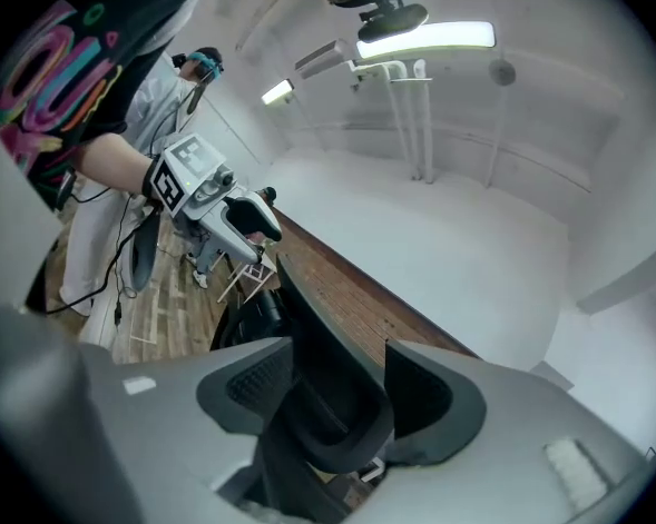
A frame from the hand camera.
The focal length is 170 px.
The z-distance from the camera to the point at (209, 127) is 2.80 meters.
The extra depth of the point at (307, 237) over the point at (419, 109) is 1.09 meters.
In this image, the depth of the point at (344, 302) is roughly 1.70 meters.
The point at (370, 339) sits 1.43 meters from the camera.
